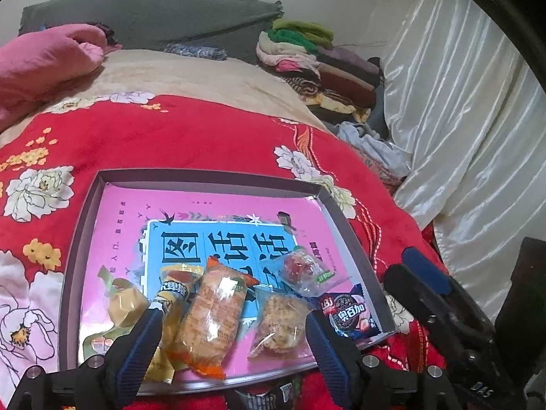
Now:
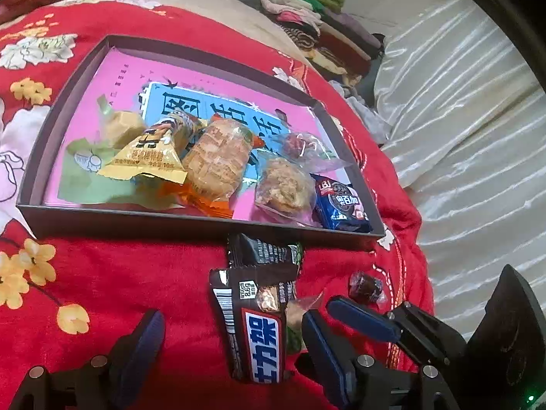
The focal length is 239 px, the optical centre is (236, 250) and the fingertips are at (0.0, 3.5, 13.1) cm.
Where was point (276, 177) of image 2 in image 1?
[268, 324]
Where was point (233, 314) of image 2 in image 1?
out of view
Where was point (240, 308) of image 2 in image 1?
out of view
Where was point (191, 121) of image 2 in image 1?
[183, 285]
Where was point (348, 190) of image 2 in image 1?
[352, 299]
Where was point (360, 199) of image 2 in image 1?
[371, 295]
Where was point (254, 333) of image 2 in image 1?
out of view
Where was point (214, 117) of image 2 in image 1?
[210, 261]
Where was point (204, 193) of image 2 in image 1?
[199, 362]
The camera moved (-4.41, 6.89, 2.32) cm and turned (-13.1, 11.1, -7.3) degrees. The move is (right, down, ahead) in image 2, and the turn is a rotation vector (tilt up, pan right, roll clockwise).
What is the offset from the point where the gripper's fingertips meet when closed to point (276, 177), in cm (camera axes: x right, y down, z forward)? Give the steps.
In image 1: (268, 324)
Lens distortion: too large to triangulate
Depth by eye ≈ 16.4 cm
Right of the camera ≈ 2.9 cm
Down from the camera ≈ -5.2 cm
From the fingertips = (right, down, depth) - fingertips = (2.9, -5.2, 16.4) - (0.0, 3.5, 13.1) = (2.9, -8.7, 3.3) cm
If I closed now, would that point be between the fingertips? no
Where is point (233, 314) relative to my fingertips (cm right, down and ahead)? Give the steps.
In image 1: out of view, so can't triangulate
Depth by eye ≈ 11.1 cm
Right of the camera = (x - centre x) · depth / focal length = (233 - 236) · 11.1 / 239 = -0.1 cm
Down from the camera = (y - centre y) · depth / focal length = (314 - 250) · 11.1 / 239 = 3.0 cm
From the fingertips = (right, down, depth) - fingertips = (-0.1, 3.0, 11.1) - (0.0, 3.5, 13.1) = (-0.1, -0.5, -2.0) cm
If I closed now, would that point be between the fingertips? yes
